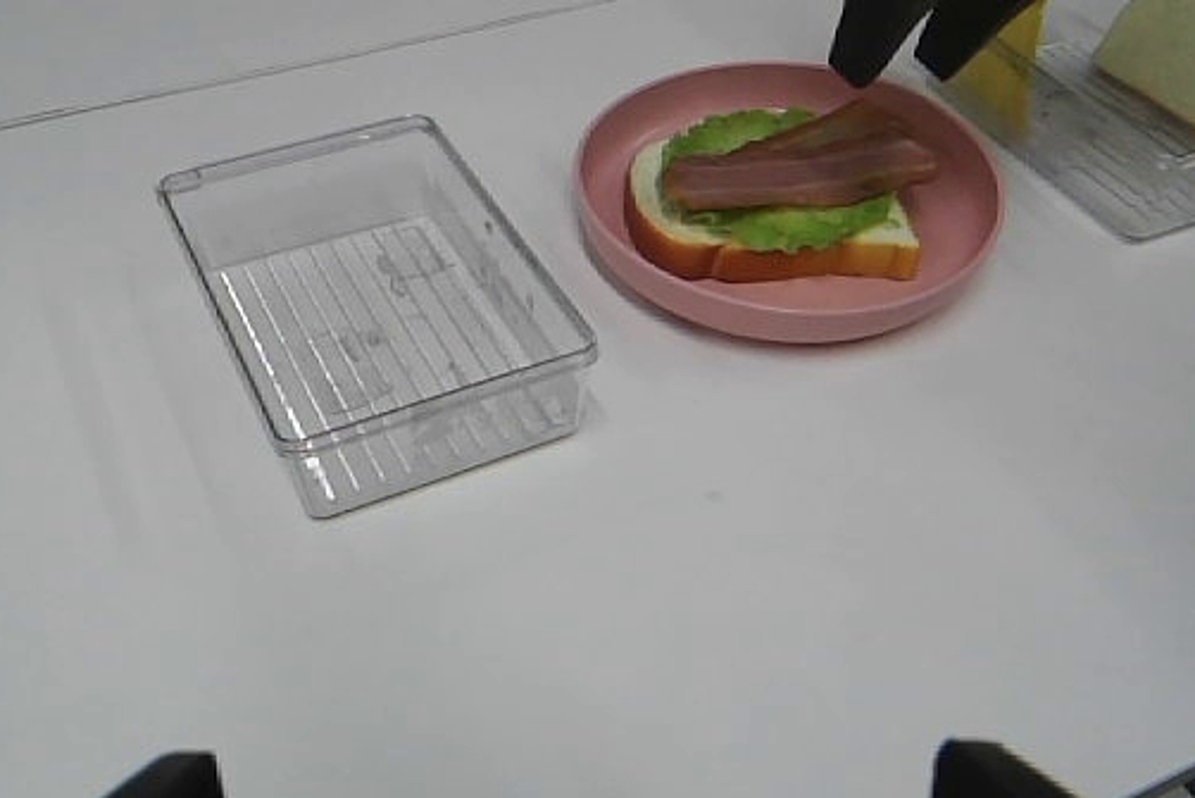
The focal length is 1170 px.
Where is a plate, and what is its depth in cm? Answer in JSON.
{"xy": [955, 208], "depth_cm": 58.8}
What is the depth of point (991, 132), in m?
0.658
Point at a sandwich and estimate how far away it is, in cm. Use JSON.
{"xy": [760, 191], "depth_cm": 55.7}
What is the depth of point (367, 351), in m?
0.535
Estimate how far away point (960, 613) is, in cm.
44.5
